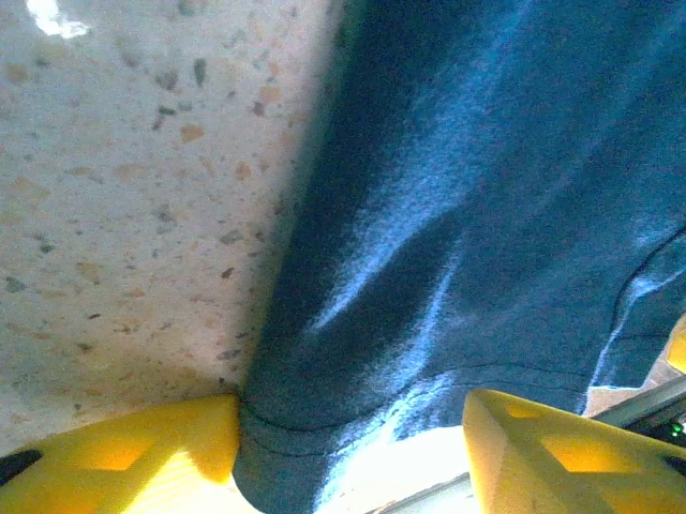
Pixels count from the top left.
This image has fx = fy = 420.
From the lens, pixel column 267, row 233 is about 7 centimeters away.
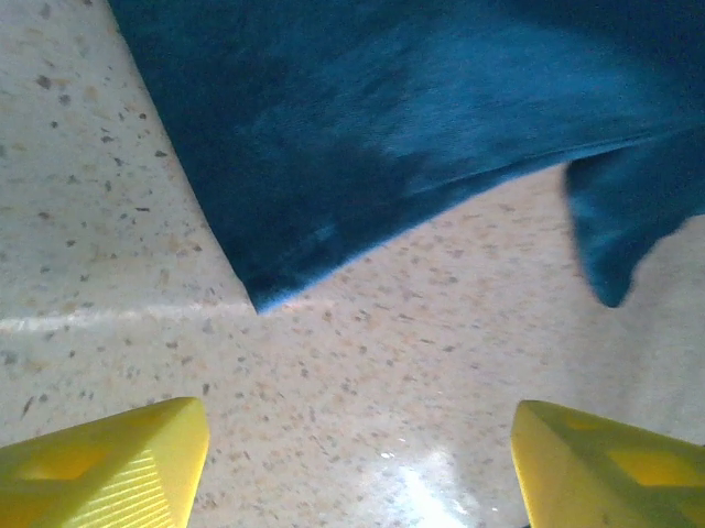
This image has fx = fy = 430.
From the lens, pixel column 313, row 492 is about 19 centimeters away.
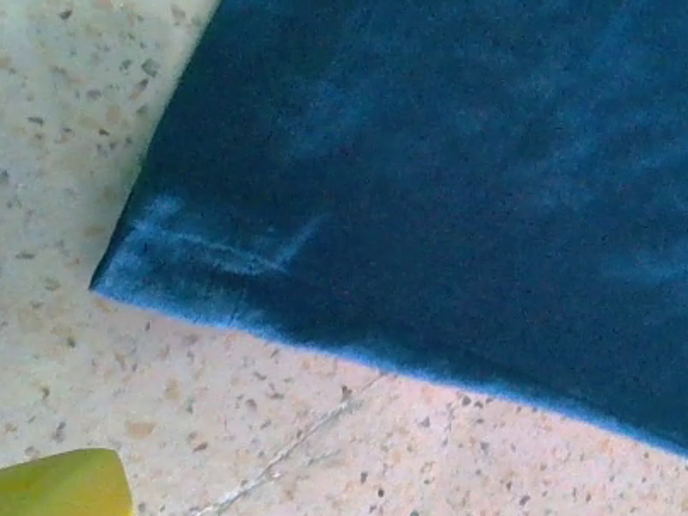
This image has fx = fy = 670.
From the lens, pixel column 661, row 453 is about 20 centimeters away.
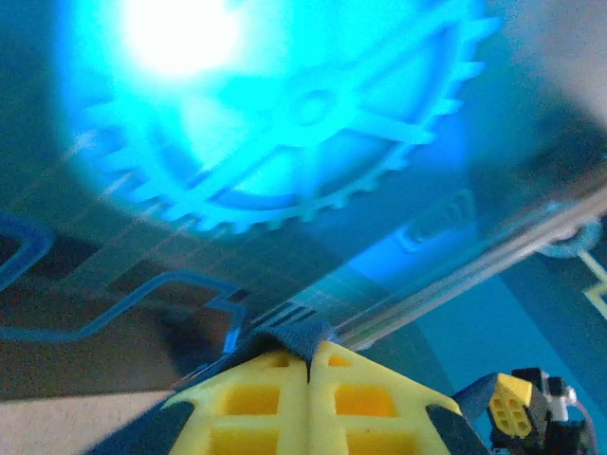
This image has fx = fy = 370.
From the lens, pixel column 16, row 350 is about 36 centimeters away.
